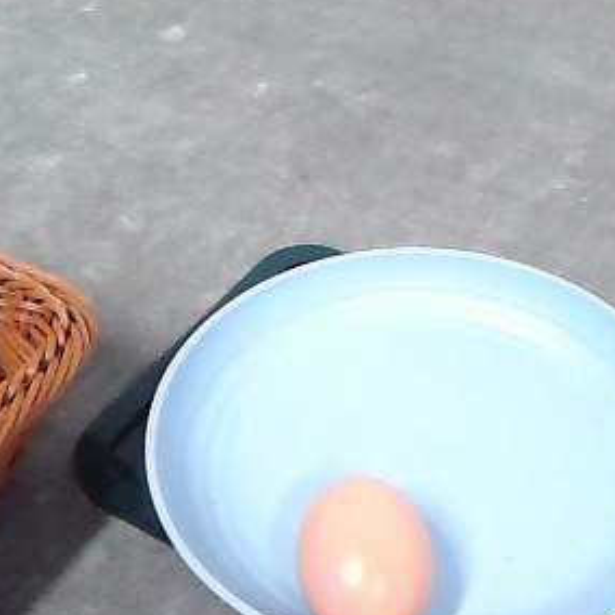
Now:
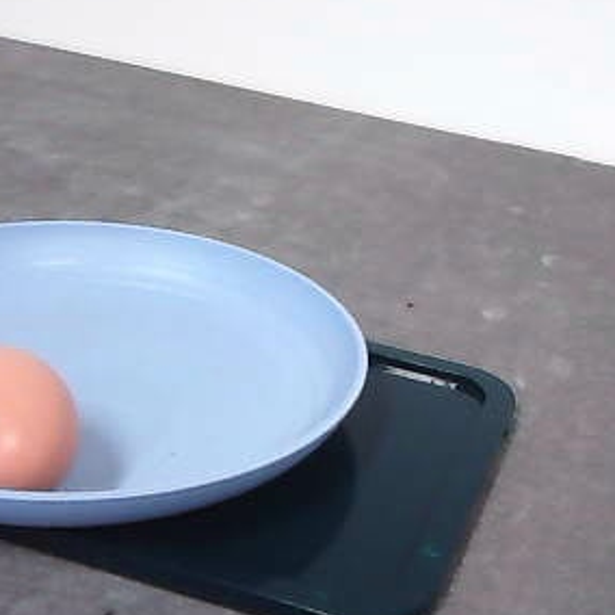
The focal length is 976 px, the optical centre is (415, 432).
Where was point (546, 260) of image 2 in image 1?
out of view
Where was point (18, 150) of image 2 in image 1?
[327, 91]
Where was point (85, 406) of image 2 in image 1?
[422, 485]
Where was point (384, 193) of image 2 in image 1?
out of view
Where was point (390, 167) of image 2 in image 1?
out of view
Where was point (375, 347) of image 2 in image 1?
out of view
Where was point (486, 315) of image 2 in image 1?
out of view
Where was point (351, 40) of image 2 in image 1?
out of view
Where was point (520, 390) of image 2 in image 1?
out of view
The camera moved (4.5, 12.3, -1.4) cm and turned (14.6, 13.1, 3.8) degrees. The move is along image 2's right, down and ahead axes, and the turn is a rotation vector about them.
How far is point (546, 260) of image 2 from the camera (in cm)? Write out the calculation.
In image 1: out of view, so can't triangulate
Estimated depth ≈ 54.6 cm
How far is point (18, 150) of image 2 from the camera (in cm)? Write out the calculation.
In image 1: (327, 91)
Lens distortion: small
Corrected for the turn = (327, 91) rotated by (-14.6, -13.1, -3.8) degrees = (89, 357)
Shift in y = 357 - 150 = 207 px
Pixels from centre = 357 - 432 = -75 px
Depth = (focal length · move down - pixels from centre · move ahead) / shift = (976 · 12.3 - (-75) · (-1.4)) / 207 = (12004.8 - 105) / 207 = 11899.8 / 207 = 57.5 cm
